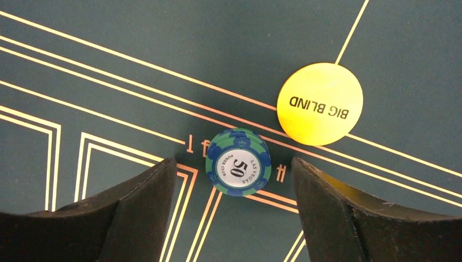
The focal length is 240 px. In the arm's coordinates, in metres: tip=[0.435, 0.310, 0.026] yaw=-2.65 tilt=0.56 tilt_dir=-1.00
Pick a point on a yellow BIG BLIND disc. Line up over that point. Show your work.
Yellow BIG BLIND disc: pixel (320, 98)
Where the gripper would land: (232, 176)
Offset right in the image ≈ 0.049 m
Offset up in the image ≈ 0.049 m
Image right, in the arm's axes = (cos(yaw), sin(yaw)) = (cos(-2.65), sin(-2.65)) = (-0.882, -0.472)
Image up, in the arm's axes = (-sin(yaw), cos(yaw)) = (0.472, -0.882)
Move = offset right × image right + offset up × image up = 0.049 × (-0.882, -0.472) + 0.049 × (0.472, -0.882) = (-0.020, -0.066) m
Goal = tip + move = (0.435, 0.310) + (-0.020, -0.066) = (0.415, 0.244) m
Distance to move = √((-0.020)² + (-0.066)²) = 0.069 m
Lined up to begin with (within 0.02 m)? 0.069 ≥ 0.02, so no
